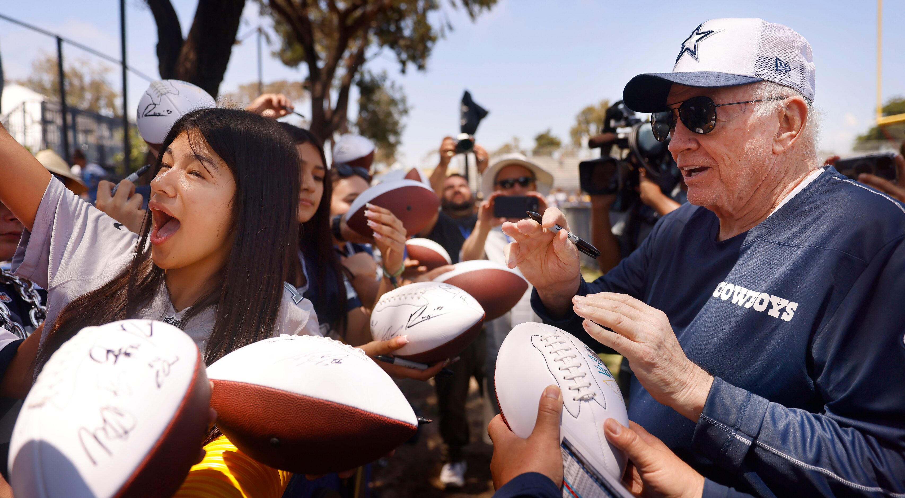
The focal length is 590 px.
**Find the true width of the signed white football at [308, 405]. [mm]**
154 millimeters

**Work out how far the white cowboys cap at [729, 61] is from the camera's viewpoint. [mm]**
776 millimeters

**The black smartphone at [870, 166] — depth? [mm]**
1484 millimeters

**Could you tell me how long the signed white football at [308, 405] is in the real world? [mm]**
232 millimeters

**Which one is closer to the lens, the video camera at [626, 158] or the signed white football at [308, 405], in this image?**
the signed white football

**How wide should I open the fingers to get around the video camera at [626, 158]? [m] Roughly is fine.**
0.24 meters

